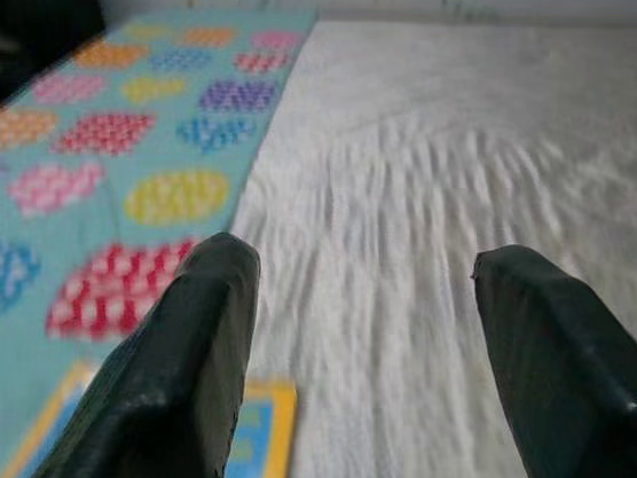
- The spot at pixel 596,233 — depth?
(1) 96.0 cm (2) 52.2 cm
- (2) 52.2 cm
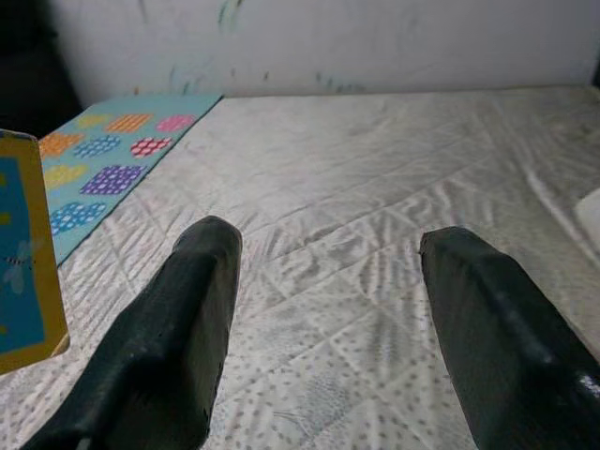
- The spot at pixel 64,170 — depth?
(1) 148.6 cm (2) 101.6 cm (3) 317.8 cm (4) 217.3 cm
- (2) 101.6 cm
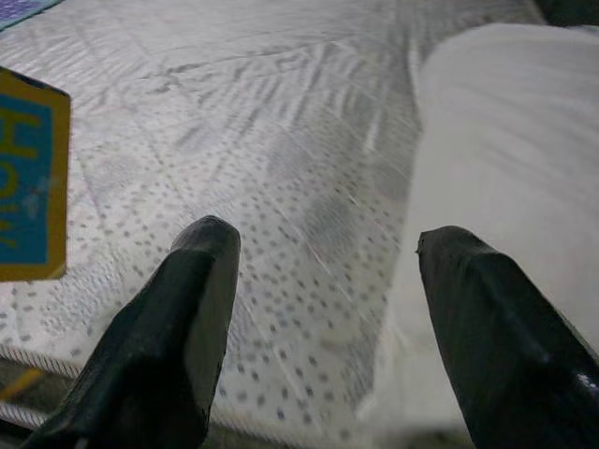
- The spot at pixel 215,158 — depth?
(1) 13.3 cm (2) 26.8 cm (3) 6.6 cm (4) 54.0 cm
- (4) 54.0 cm
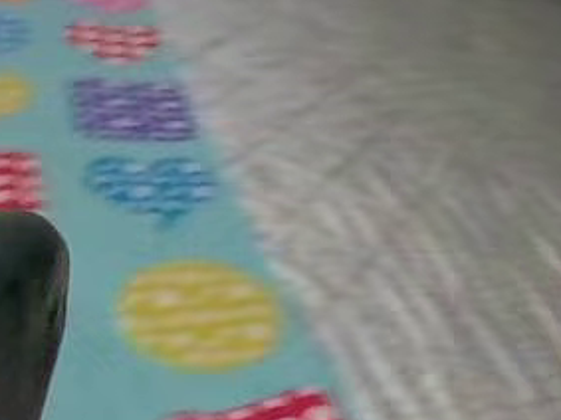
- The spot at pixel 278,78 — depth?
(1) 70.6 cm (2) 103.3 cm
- (2) 103.3 cm
